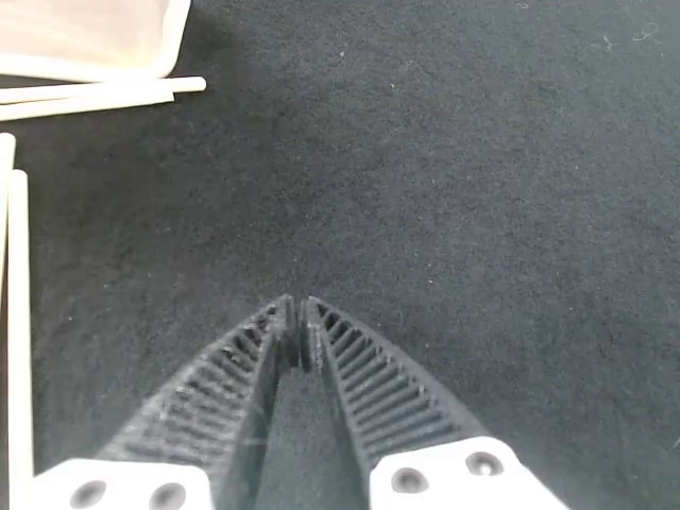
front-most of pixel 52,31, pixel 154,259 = Pixel 154,259
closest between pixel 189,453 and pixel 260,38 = Pixel 189,453
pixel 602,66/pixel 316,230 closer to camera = Pixel 316,230
